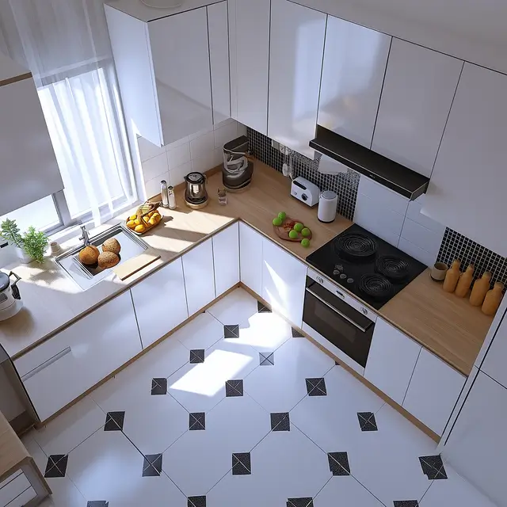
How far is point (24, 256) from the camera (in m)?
3.555
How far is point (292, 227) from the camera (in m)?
3.826
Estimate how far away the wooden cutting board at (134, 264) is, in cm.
360.2
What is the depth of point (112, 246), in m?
3.713
